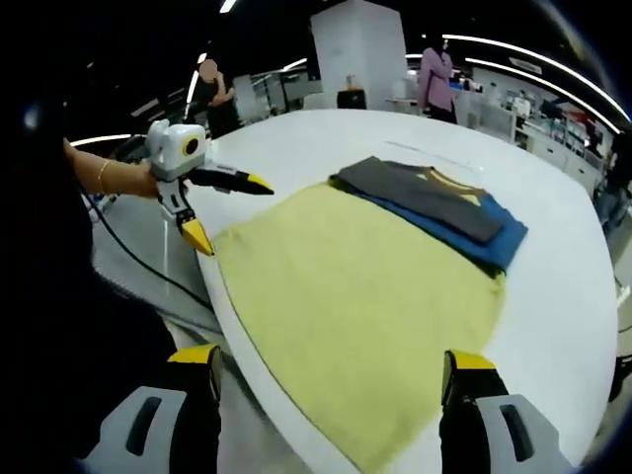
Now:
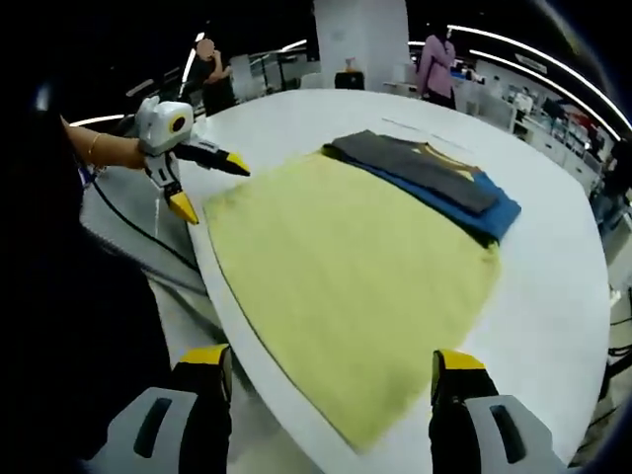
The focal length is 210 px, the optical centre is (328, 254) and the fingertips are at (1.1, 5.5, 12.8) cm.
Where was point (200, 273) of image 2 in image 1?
[213, 308]
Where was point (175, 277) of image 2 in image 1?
[191, 319]
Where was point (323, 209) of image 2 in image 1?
[331, 247]
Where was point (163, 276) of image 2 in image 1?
[179, 317]
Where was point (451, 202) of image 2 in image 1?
[458, 232]
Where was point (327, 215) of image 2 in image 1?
[336, 253]
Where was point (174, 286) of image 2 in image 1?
[189, 325]
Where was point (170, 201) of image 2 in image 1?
[182, 230]
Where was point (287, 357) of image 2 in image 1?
[301, 393]
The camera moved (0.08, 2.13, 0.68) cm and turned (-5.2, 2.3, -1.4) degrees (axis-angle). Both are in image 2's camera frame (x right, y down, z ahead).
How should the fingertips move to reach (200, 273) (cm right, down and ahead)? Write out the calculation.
Match in image 1: (213, 308)
Lens distortion: too large to triangulate
Estimated depth ≈ 20.8 cm
Right of the camera ≈ -14.6 cm
Down from the camera ≈ 2.1 cm
Offset = (right, down, depth) - fingertips = (-14.6, 2.1, 20.8) - (1.1, 5.5, 12.8) = (-15.7, -3.4, 8.0) cm
Between the fingers? no
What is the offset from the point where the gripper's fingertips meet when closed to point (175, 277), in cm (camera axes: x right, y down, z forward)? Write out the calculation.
Match in image 1: (191, 319)
Lens distortion: too large to triangulate
Estimated depth ≈ 17.7 cm
Right of the camera ≈ -16.1 cm
Down from the camera ≈ 2.4 cm
Offset = (right, down, depth) - fingertips = (-16.1, 2.4, 17.7) - (1.1, 5.5, 12.8) = (-17.2, -3.1, 4.9) cm
Between the fingers? no
